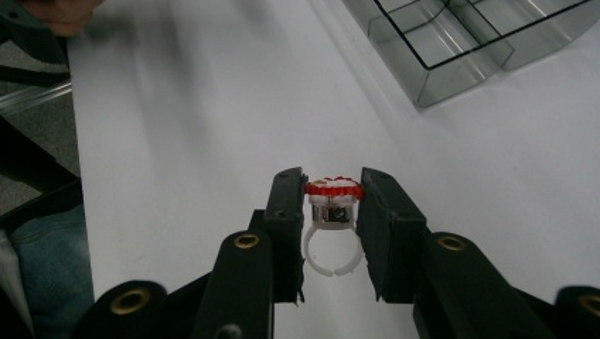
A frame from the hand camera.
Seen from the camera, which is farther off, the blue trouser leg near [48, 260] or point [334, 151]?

The blue trouser leg near [48, 260]

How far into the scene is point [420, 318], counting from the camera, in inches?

2.6 in

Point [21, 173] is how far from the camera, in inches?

16.9 in

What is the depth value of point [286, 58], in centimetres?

23.0 cm

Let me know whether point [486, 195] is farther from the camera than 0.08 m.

Yes

